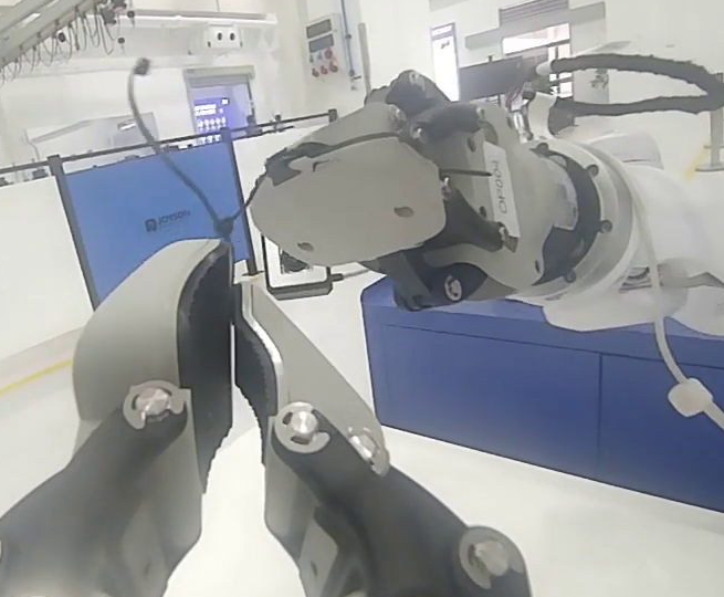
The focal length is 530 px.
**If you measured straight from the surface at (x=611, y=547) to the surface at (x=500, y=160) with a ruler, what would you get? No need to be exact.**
45 centimetres

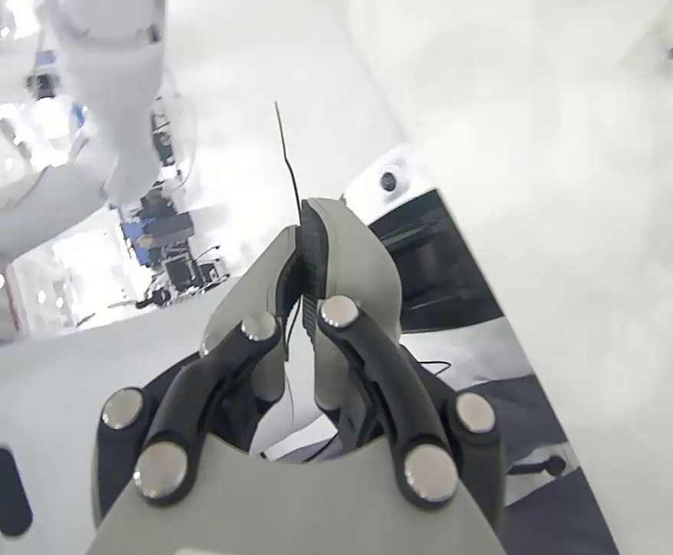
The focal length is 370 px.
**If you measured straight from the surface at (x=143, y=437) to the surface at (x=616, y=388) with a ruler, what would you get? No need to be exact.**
30 centimetres

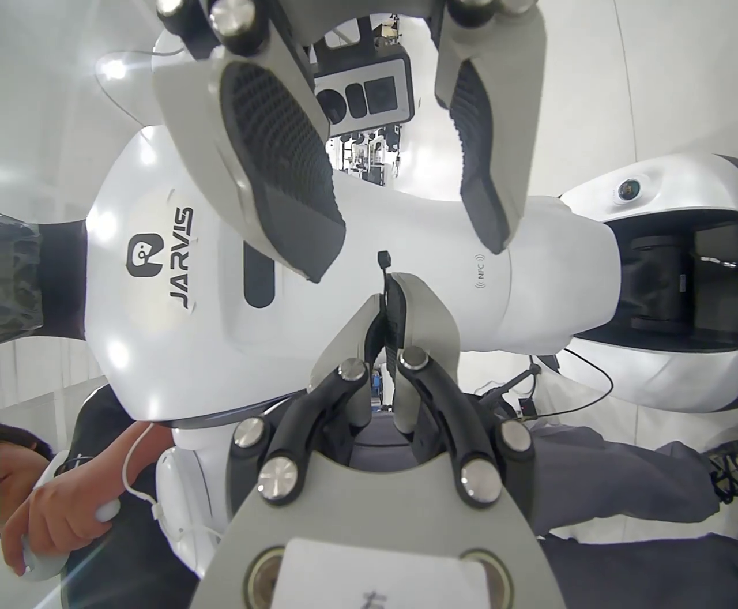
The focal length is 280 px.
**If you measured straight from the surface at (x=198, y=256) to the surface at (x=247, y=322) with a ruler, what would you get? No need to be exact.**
6 centimetres

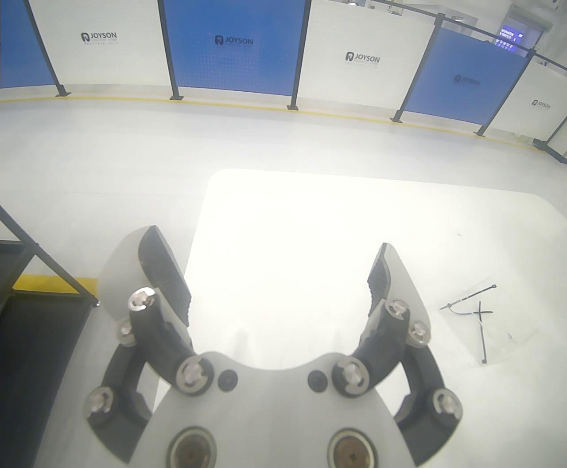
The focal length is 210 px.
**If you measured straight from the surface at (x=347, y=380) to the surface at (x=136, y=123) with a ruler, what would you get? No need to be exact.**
272 centimetres

